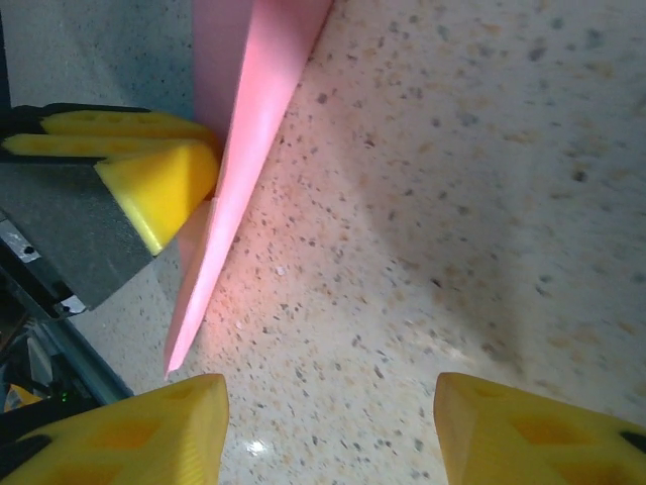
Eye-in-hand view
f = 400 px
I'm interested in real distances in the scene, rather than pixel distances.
Pixel 326,248 and pixel 334,453 are 7.3 cm apart.
In this image, the depth of pixel 334,453 is roughly 13.9 cm.
Seen from the camera, pixel 529,415 lies at a depth of 7.1 cm.
Comparing how far pixel 475,450 and pixel 326,248 are from the camera, the nearer is pixel 475,450.
The distance of pixel 475,450 from pixel 521,371 is about 2.9 cm.
The 3D distance between pixel 236,351 and pixel 529,415 comes to 13.3 cm.
Measured from the camera, pixel 236,351 is 17.8 cm away.
